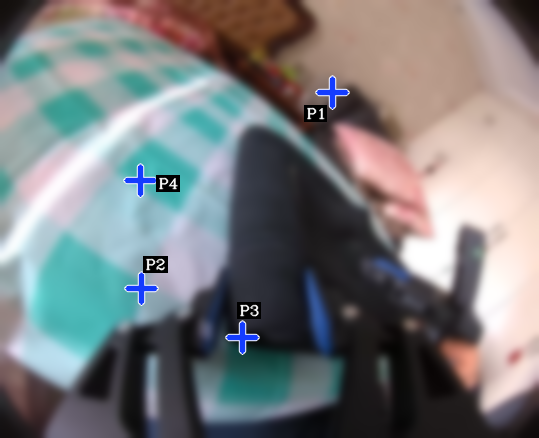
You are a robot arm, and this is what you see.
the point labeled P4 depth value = 11.5 centimeters
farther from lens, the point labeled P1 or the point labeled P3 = the point labeled P1
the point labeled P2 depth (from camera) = 8.5 centimeters
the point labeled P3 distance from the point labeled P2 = 5.7 centimeters
